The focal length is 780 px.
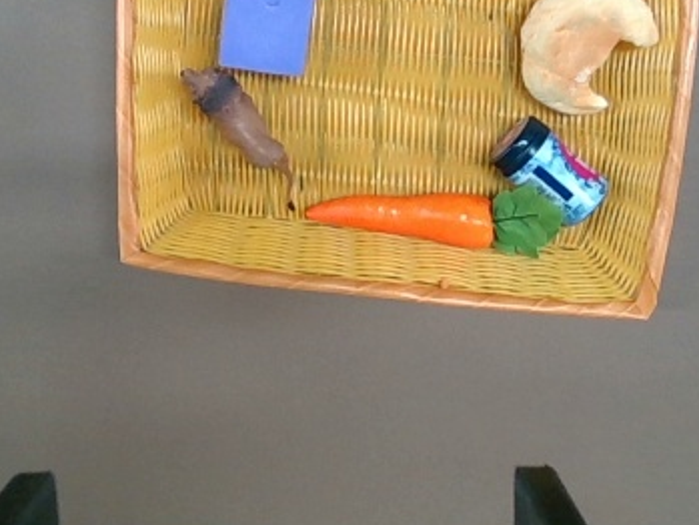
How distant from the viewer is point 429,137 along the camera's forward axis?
1.943ft

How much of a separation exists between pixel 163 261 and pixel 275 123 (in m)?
0.135

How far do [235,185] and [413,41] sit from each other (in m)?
0.176

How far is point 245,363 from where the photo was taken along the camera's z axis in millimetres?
643

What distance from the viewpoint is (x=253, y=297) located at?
0.629 m

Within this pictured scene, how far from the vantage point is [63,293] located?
0.632m

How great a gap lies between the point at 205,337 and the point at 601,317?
310 mm

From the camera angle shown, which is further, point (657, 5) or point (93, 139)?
point (93, 139)

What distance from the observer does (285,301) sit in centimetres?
62.9

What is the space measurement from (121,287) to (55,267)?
56mm

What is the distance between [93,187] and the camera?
2.000 feet

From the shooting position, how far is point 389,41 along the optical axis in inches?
22.57

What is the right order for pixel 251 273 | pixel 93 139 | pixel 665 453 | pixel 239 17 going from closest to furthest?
1. pixel 239 17
2. pixel 251 273
3. pixel 93 139
4. pixel 665 453

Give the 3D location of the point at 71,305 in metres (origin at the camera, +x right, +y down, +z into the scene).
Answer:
(-0.228, 0.035, 0.634)

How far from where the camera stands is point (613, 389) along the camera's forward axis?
642 millimetres

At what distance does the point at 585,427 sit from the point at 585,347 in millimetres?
69

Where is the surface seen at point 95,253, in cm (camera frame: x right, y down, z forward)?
(-20.5, -0.8, 62.3)

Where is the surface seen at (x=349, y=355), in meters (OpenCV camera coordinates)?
(0.000, 0.075, 0.639)

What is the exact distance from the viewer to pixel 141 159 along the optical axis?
547mm

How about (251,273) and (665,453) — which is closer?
(251,273)

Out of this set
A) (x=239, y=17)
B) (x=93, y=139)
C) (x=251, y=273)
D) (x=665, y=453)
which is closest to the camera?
(x=239, y=17)

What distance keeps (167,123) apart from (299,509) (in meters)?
0.342

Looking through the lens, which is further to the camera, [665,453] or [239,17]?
[665,453]
